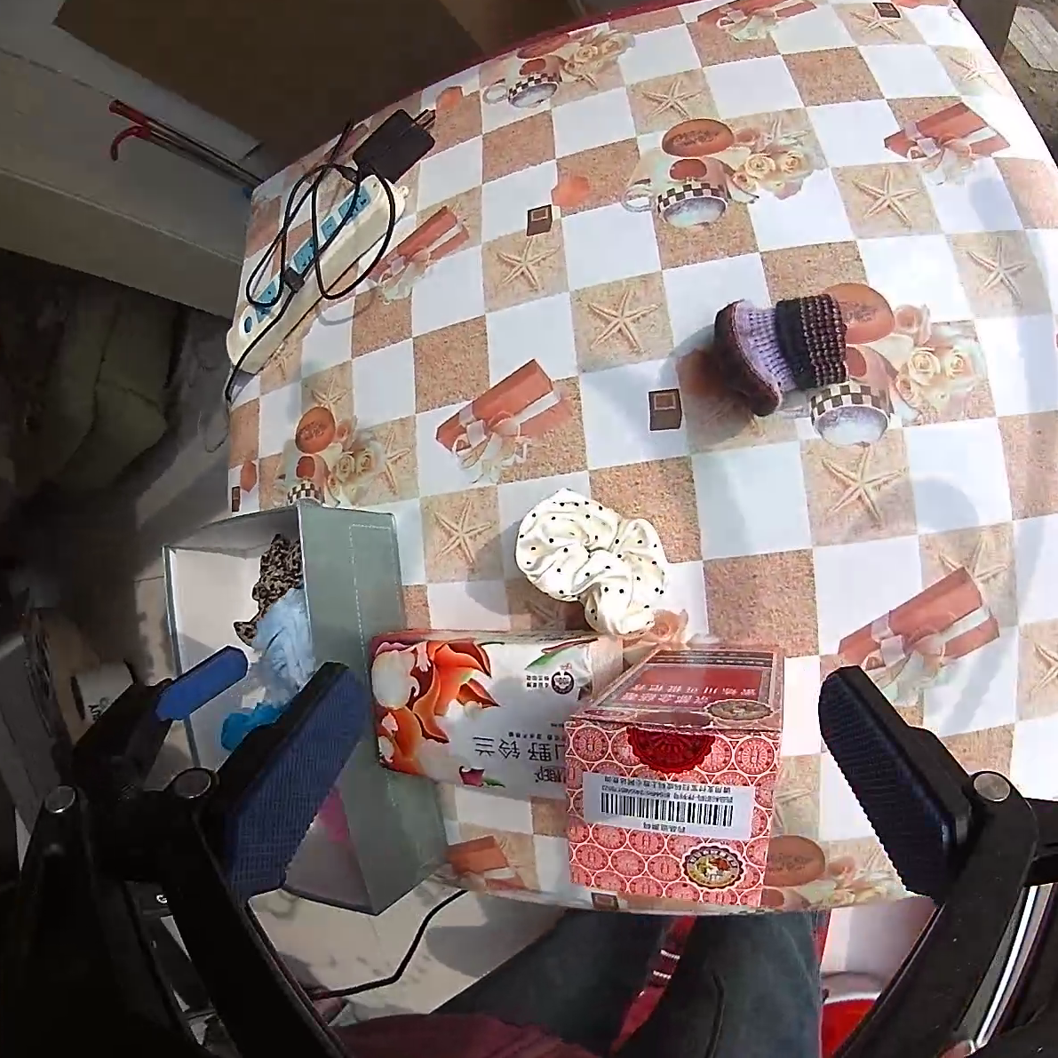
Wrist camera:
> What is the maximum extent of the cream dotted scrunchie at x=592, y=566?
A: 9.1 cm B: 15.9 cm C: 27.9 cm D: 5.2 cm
A
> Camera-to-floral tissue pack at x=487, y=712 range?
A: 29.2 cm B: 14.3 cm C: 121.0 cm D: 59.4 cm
A
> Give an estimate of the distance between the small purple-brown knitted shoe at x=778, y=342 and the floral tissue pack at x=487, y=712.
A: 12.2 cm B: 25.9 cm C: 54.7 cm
B
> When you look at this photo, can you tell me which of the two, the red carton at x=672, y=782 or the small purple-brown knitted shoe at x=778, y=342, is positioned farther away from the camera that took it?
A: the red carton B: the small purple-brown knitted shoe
B
